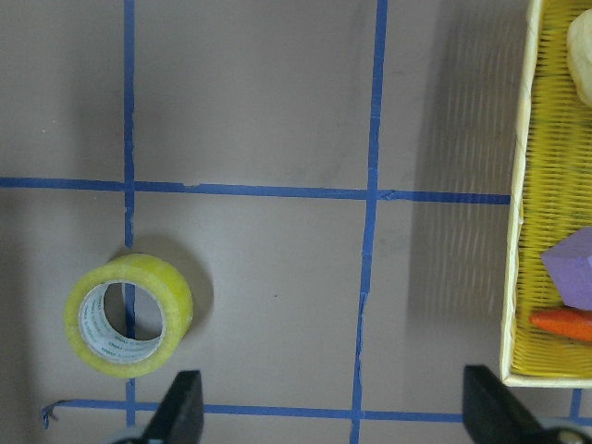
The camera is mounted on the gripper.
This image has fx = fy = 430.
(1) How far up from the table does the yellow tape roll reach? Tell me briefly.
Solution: I'd say 5.1 centimetres.
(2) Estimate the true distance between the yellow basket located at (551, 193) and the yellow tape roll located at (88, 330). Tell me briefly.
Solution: It's about 47.3 centimetres.
